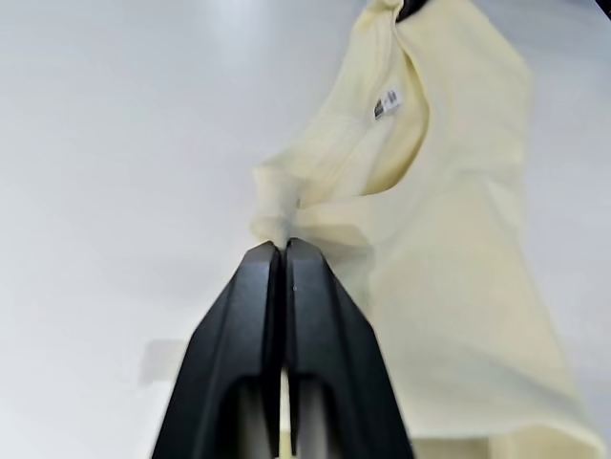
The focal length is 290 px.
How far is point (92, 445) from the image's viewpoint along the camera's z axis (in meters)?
0.10

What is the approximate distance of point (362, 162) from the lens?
0.490ft

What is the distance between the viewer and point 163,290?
0.427 ft

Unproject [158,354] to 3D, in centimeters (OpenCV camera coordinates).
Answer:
(-5.9, 4.5, 11.8)

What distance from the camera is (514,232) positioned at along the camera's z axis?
6.19 inches

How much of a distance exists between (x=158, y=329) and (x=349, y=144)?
0.417 feet

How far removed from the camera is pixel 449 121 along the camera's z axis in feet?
0.59

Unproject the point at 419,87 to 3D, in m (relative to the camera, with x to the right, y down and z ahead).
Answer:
(0.074, -0.100, 0.187)

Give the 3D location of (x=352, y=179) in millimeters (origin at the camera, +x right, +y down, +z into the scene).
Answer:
(24, -31, 143)

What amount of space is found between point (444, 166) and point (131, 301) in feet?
0.57

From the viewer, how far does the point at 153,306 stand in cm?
12.7

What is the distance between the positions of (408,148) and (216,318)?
14.6cm

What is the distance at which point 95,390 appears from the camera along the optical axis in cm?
11.0

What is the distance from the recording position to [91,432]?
10.3 cm

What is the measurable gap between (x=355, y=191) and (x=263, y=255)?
0.07 metres

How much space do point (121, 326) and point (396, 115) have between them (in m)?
0.18

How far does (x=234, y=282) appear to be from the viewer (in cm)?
6.9

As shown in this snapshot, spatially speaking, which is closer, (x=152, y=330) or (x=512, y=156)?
(x=152, y=330)

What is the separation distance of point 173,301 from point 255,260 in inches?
2.84
